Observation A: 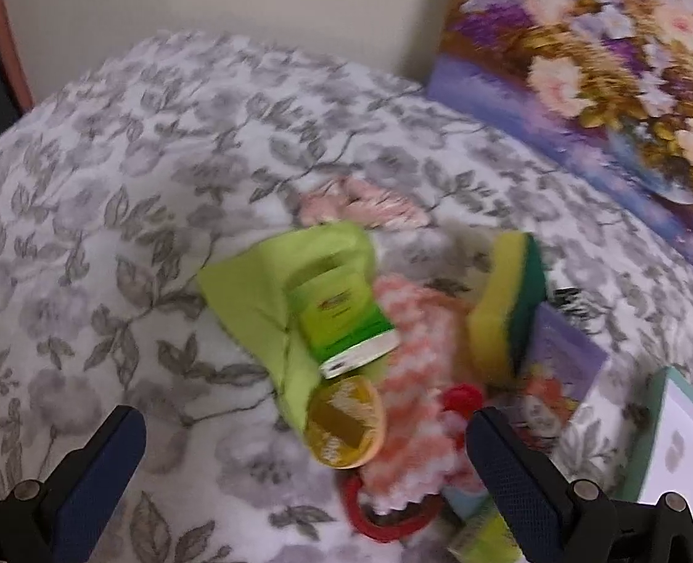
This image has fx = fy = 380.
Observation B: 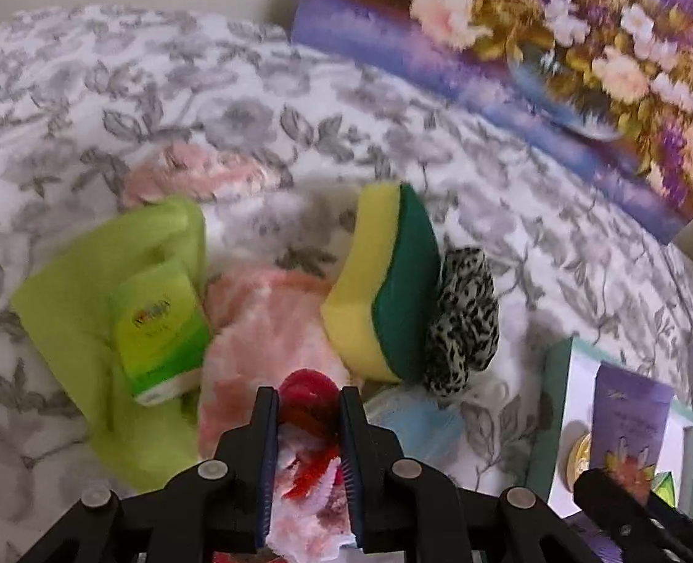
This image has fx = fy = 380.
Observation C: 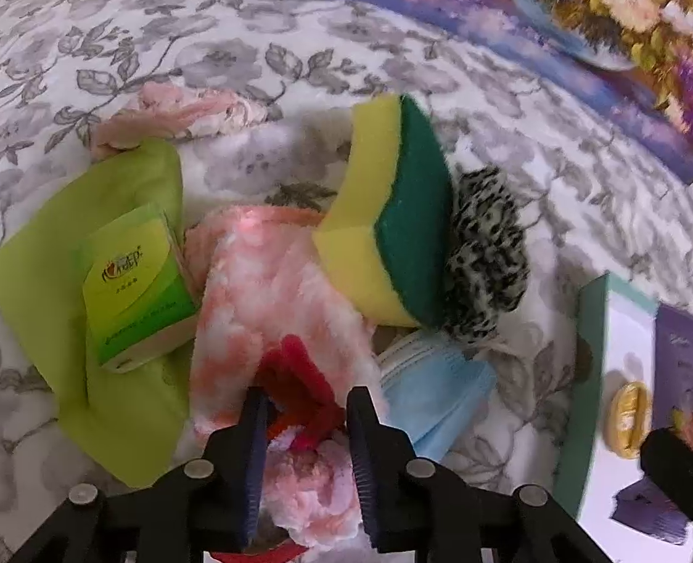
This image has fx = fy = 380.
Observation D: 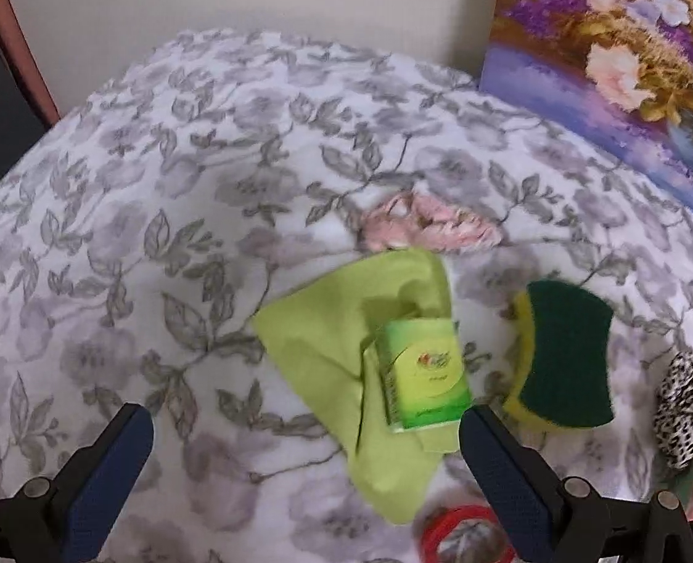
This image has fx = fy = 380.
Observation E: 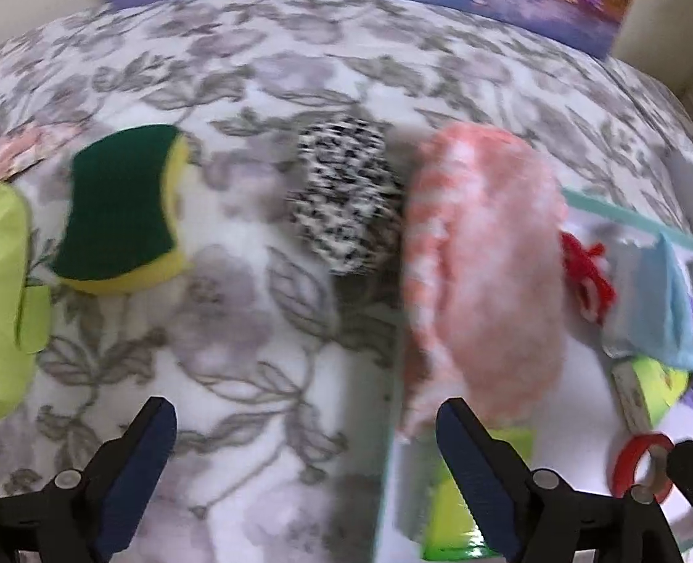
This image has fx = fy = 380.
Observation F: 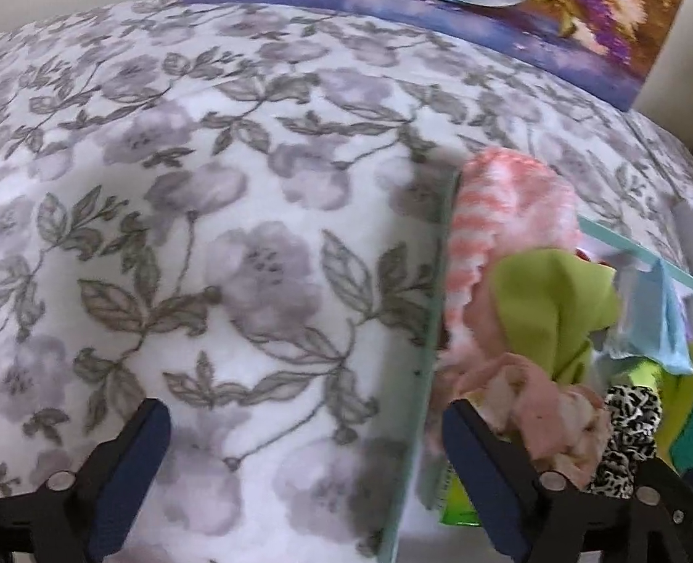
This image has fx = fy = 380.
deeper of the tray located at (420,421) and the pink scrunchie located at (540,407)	the tray
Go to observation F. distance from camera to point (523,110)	0.314m
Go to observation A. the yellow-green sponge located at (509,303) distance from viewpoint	0.210m
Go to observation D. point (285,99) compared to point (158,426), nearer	point (158,426)
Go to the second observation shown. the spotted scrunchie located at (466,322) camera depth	0.194m
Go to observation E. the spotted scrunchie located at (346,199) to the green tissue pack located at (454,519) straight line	0.153m
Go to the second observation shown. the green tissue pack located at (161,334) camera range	0.156m
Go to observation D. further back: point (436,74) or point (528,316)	point (436,74)
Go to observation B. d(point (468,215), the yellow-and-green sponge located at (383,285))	0.158m
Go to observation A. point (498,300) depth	0.217m
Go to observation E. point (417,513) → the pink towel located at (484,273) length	0.119m
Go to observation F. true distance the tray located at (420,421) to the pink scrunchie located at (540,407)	0.062m
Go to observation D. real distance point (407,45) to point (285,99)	0.200m
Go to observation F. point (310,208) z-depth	0.235m
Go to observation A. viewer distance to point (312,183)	0.332m
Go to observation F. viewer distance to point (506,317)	0.186m
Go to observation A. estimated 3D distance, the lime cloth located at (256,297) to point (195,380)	0.070m
